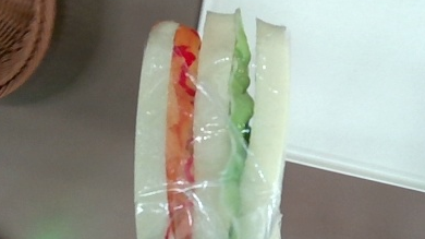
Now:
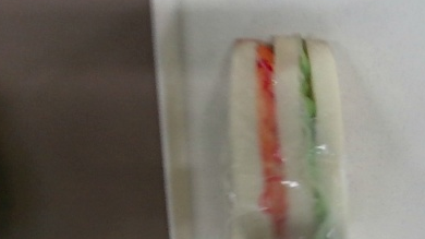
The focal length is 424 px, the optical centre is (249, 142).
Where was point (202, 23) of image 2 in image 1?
out of view
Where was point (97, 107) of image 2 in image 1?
out of view
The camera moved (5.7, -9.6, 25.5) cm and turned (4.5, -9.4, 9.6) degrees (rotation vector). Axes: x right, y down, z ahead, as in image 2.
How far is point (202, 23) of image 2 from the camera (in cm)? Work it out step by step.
Same point in image 1: out of view, so can't triangulate
Estimated depth: about 21.0 cm
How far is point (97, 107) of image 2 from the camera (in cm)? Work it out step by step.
Same point in image 1: out of view, so can't triangulate
Estimated depth: about 23.9 cm
